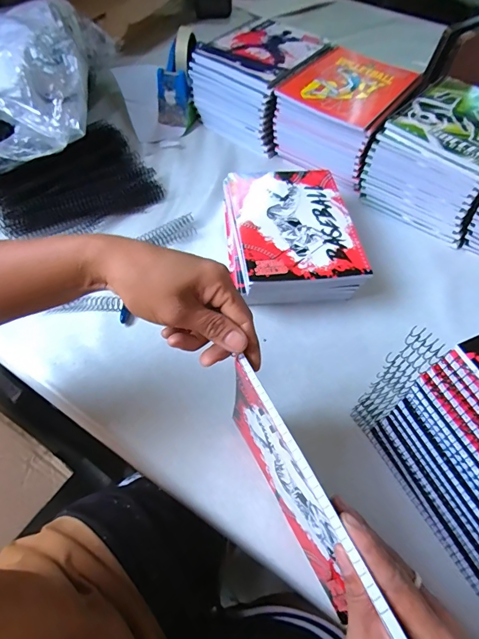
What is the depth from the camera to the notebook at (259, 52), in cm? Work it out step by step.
Edges: (191, 64), (328, 44)
Actual size across the view ≈ 22.8 cm
Apparent size = √((328 − 191)² + (64 − 44)²) = 138 px
Focal length ≈ 390 px
Distance = focal length × actual size / apparent size = 390 × 22.8 / 138 = 64.4 cm
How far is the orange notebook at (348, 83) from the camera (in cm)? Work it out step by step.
Edges: (275, 93), (420, 76)
Actual size across the view ≈ 22.3 cm
Apparent size = √((420 − 275)² + (93 − 76)²) = 146 px
Distance = focal length × actual size / apparent size = 390 × 22.3 / 146 = 59.6 cm
